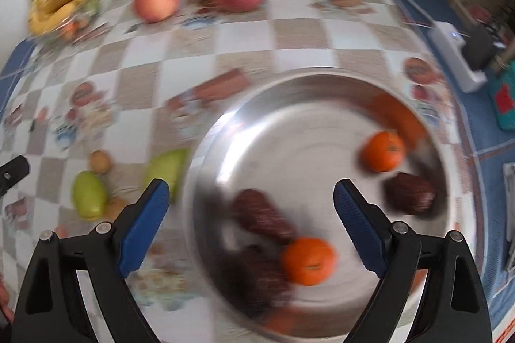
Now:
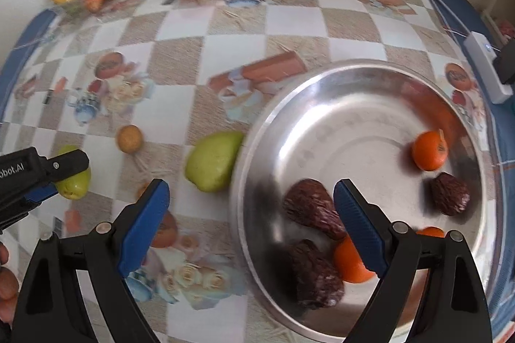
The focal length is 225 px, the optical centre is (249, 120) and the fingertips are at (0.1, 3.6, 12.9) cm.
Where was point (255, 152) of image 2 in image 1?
[201, 166]
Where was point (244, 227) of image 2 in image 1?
[195, 235]
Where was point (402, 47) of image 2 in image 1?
[354, 49]
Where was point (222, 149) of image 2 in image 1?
[172, 166]
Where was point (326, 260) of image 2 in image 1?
[272, 264]
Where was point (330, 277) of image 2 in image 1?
[276, 280]
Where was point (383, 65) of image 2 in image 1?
[327, 71]
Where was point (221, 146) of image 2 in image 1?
[171, 163]
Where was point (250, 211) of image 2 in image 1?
[200, 220]
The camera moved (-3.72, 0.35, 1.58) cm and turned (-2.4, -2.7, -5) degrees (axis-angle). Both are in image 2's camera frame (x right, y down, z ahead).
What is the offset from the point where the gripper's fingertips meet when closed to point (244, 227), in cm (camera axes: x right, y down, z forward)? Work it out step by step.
In image 1: (195, 235)
Lens distortion: too large to triangulate
Depth by eye ≈ 13.4 cm
Right of the camera ≈ -0.3 cm
Down from the camera ≈ 6.9 cm
Offset = (right, down, depth) - fingertips = (-0.3, 6.9, 13.4) - (0.1, 3.6, 12.9) = (-0.4, 3.3, 0.5) cm
If I closed now, would that point be between the fingertips? no
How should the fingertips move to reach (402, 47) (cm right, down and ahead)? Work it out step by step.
In image 1: (354, 49)
Lens distortion: too large to triangulate
Depth by eye ≈ 20.5 cm
Right of the camera ≈ 17.6 cm
Down from the camera ≈ -8.4 cm
Offset = (right, down, depth) - fingertips = (17.6, -8.4, 20.5) - (0.1, 3.6, 12.9) = (17.5, -12.0, 7.6) cm
If I closed now, would that point be between the fingertips? no
